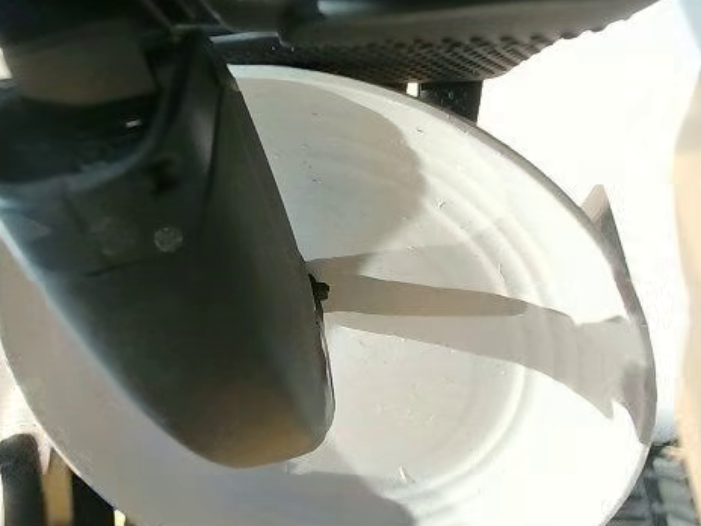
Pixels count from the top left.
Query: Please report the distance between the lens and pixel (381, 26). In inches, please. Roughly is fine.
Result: About 2 inches
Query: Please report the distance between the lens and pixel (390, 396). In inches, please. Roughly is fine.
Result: About 5 inches
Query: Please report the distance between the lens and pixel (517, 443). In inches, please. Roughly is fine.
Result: About 5 inches
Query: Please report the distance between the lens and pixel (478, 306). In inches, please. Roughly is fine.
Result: About 5 inches
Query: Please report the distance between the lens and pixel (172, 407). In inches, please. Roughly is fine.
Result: About 3 inches
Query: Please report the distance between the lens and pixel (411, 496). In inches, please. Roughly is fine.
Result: About 6 inches
